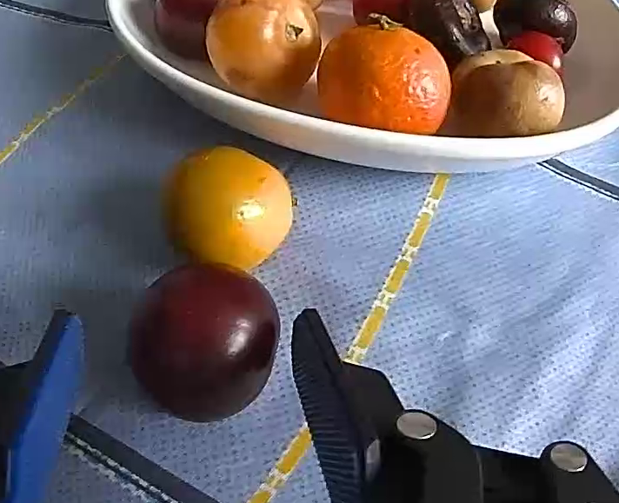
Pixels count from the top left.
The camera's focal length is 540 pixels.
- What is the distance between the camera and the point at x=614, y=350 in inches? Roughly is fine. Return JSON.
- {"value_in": 6}
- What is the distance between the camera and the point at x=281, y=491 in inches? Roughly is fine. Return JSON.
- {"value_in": 5}
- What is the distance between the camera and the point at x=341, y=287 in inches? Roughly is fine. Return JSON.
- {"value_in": 6}
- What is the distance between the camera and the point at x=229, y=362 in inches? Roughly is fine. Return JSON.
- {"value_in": 5}
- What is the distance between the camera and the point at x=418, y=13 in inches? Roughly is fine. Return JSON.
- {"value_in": 8}
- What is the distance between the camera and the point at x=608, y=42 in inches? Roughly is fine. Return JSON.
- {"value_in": 9}
